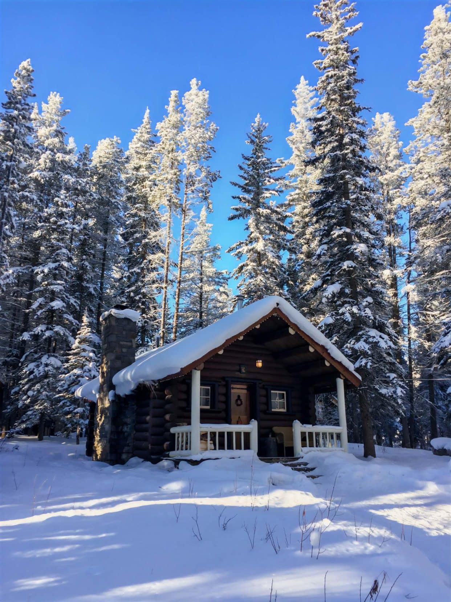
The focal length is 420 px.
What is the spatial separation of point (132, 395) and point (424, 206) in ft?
58.7

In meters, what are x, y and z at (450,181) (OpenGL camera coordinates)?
(10.30, 5.46, -19.11)

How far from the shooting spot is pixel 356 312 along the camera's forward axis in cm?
1678

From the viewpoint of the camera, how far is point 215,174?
90.2 ft

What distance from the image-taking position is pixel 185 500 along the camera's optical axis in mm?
7172

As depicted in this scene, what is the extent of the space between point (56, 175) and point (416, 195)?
25.0 m

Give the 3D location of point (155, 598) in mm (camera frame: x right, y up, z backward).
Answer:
(-644, -2727, -3824)

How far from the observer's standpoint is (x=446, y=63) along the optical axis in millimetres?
21781

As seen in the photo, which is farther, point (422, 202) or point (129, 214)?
point (129, 214)

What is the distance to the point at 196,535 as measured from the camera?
5.46m

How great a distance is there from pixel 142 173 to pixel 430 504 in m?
28.1

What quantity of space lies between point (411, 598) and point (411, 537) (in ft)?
9.80

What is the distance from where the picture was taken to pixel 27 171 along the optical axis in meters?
32.1

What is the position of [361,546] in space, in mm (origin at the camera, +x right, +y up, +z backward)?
(1769, -3178, -5414)

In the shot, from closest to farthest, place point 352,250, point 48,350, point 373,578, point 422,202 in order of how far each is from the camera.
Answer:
point 373,578, point 352,250, point 422,202, point 48,350

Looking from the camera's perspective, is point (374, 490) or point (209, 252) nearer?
point (374, 490)

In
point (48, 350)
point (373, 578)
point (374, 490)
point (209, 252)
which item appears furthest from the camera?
point (209, 252)

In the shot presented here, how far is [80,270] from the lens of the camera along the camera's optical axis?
3109cm

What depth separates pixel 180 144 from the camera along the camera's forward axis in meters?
27.1

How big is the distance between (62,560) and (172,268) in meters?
24.4

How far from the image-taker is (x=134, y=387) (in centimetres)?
1234

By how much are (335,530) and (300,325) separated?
7.66 meters

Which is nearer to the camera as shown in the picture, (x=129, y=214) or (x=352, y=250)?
(x=352, y=250)
